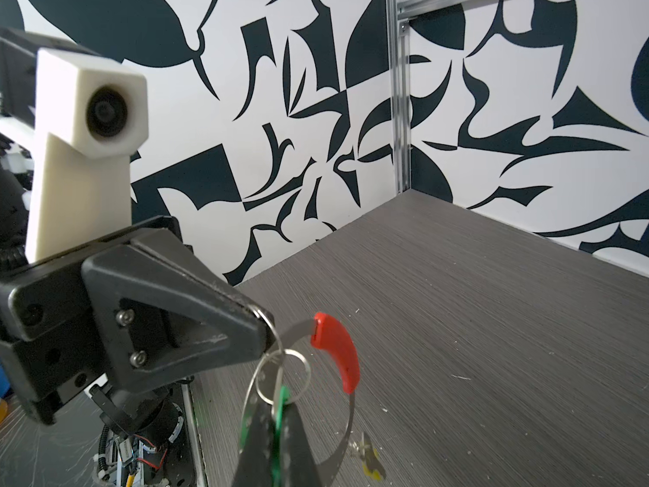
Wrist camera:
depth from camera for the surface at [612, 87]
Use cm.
51.3 cm or so.
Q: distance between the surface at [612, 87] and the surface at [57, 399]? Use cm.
Close to 72.3 cm.
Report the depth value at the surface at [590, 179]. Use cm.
57.9 cm.
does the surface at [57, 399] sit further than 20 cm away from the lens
no
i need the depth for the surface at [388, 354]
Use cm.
Estimated at 48.7 cm.
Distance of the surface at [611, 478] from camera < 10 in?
no
